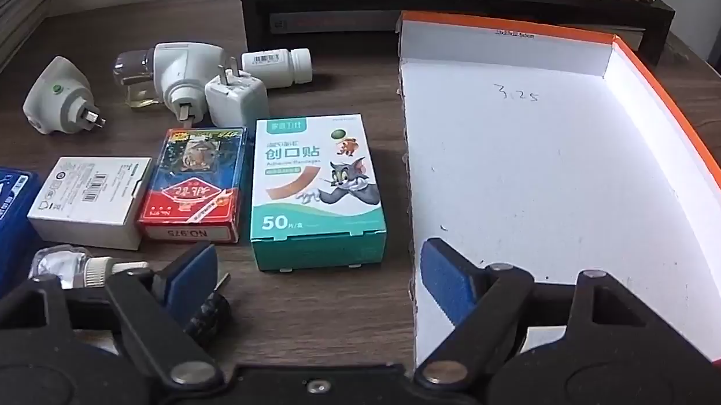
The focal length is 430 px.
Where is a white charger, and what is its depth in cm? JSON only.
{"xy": [236, 101], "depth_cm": 28.5}
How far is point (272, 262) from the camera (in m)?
0.22
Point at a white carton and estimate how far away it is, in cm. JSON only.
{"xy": [91, 202], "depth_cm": 23.0}
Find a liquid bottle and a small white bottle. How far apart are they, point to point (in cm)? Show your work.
Liquid bottle: pixel (133, 66), depth ≈ 31.5 cm
Small white bottle: pixel (279, 67), depth ≈ 33.9 cm
Difference in the image plane ≈ 11.4 cm
Depth difference = 33.9 - 31.5 = 2.4 cm
Total distance = √(difference in the image plane² + depth difference²) = √(11.4² + 2.4²) = 11.6 cm
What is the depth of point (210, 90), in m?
0.29
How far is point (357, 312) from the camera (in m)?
0.21
